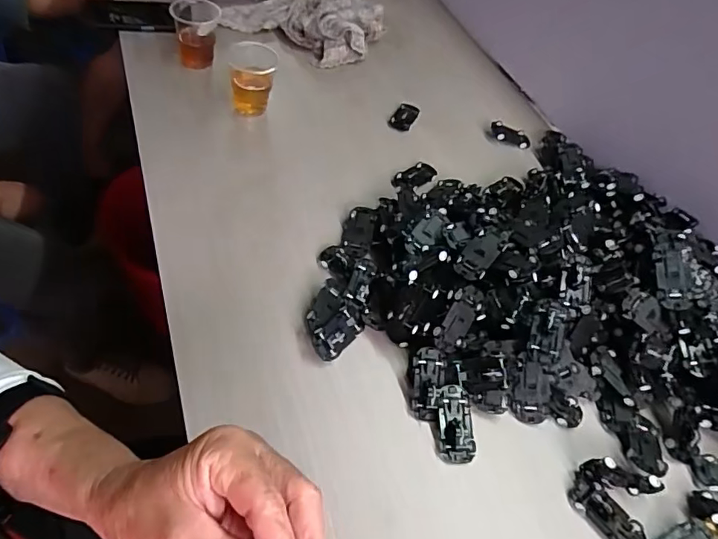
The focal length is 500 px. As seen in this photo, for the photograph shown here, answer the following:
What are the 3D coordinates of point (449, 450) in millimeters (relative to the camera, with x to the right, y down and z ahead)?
(77, 157, 438)

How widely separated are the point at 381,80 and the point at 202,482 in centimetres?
68.2

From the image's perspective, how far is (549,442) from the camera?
464mm

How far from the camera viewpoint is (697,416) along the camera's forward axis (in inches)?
19.50

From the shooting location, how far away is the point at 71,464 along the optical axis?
267 mm

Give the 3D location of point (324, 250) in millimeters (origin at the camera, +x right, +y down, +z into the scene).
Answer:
(-38, -21, 538)

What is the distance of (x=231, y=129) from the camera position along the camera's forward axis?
635 millimetres

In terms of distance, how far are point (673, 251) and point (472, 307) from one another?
209mm

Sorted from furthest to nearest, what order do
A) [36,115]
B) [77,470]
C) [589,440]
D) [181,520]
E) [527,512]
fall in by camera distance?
[36,115] → [589,440] → [527,512] → [77,470] → [181,520]

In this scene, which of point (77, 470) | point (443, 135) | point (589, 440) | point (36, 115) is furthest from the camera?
point (36, 115)

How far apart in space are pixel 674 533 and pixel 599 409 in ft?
0.363

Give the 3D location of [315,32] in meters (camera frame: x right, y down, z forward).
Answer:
(-0.068, -0.364, 0.759)

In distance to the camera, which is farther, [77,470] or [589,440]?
[589,440]

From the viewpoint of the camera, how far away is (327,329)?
464 mm

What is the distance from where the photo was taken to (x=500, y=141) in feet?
2.379

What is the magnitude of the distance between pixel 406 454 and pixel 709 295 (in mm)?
339

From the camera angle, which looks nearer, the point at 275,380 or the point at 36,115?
the point at 275,380

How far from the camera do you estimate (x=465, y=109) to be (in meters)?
0.750

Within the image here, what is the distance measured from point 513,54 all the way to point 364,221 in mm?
1127

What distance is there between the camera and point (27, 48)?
1047 millimetres

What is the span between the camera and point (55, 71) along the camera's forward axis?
3.084ft

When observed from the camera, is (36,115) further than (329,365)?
Yes

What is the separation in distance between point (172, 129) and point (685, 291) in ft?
1.989
